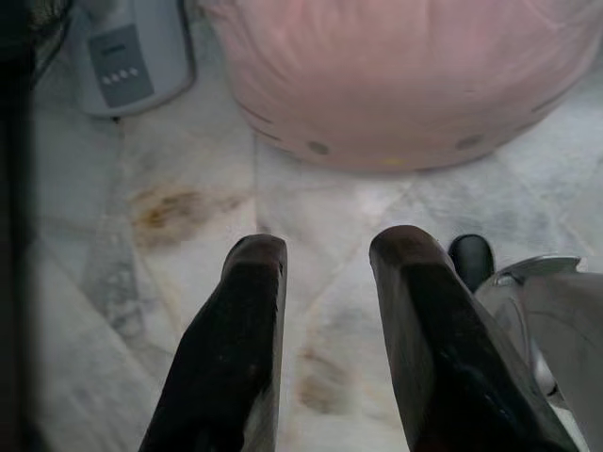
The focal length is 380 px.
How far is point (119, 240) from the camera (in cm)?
71.7
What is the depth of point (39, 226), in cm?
78.1
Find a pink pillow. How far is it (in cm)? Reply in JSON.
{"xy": [401, 81], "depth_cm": 36.9}
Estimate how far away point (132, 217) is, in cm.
71.0
